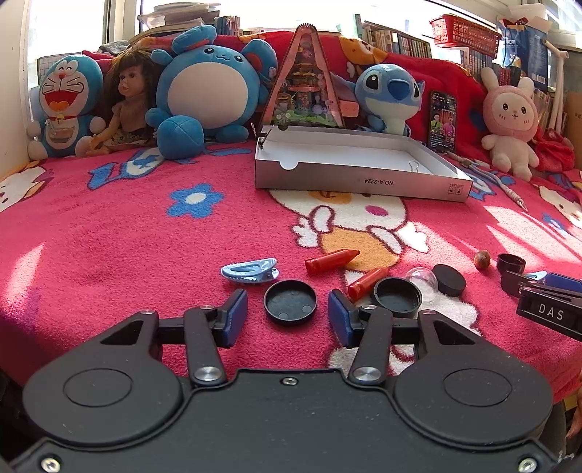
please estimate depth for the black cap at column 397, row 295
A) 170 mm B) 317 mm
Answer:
A
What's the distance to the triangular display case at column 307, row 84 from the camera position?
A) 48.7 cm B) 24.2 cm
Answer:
A
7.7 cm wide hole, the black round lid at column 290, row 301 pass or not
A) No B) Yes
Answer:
B
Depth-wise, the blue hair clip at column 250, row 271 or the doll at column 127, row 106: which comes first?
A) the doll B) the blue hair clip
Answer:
B
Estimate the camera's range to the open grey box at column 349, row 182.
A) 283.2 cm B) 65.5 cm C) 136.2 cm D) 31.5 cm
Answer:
D
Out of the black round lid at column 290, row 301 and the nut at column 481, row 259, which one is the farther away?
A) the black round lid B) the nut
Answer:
B
